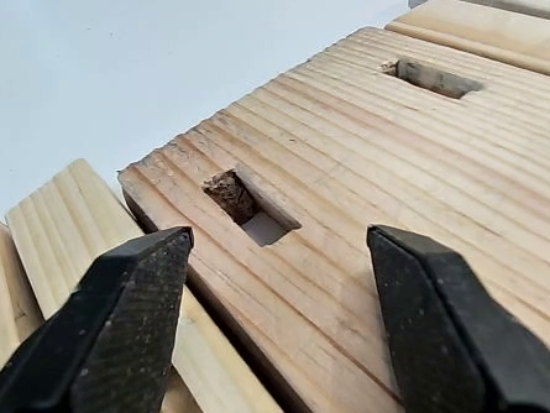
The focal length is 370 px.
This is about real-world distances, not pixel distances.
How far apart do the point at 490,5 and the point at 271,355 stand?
0.689 feet

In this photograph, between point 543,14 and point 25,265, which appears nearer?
point 25,265

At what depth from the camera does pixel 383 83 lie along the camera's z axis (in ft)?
0.52

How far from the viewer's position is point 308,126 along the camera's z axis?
0.481ft

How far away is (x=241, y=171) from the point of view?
13.5 centimetres

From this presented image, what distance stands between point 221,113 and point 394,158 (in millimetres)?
76

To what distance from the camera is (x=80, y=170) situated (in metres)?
0.15

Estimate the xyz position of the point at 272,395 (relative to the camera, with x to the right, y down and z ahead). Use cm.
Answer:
(-0.1, 4.7, 9.2)

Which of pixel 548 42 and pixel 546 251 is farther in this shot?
pixel 548 42

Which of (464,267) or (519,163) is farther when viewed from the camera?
(519,163)

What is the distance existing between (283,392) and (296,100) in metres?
0.11

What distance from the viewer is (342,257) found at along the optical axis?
0.345 feet

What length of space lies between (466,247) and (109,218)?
0.11m

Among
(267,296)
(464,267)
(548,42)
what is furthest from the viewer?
(548,42)

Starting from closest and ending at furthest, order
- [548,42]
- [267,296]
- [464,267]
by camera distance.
1. [464,267]
2. [267,296]
3. [548,42]

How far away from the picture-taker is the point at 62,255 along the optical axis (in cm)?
12.3

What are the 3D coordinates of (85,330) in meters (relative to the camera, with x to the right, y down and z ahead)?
(-0.029, 0.019, 0.057)

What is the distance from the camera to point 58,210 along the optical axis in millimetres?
139

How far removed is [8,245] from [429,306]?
0.14 meters

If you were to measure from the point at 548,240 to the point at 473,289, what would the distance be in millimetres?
51

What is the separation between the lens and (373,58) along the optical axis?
0.566 feet

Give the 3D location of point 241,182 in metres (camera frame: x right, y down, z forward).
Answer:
(-0.012, -0.009, 0.135)

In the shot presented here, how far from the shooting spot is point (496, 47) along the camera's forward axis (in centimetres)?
16.3
